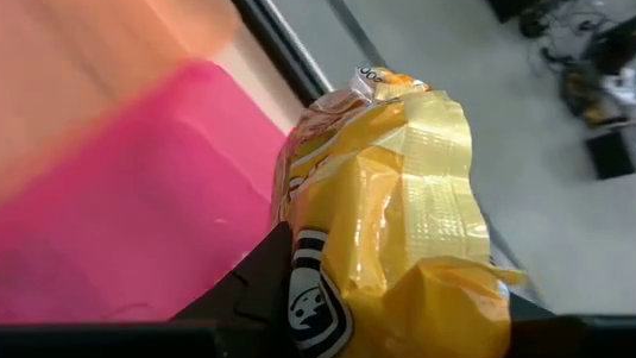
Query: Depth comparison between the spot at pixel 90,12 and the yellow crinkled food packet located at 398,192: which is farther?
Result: the spot at pixel 90,12
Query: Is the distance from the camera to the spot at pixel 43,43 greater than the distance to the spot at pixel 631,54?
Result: nope
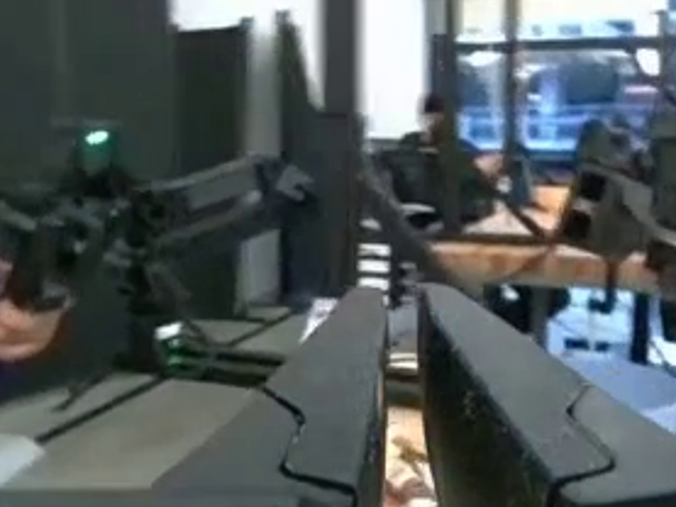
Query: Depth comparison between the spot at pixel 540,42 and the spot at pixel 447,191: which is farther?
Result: the spot at pixel 540,42
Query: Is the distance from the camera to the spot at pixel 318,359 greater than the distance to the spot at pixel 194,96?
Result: nope
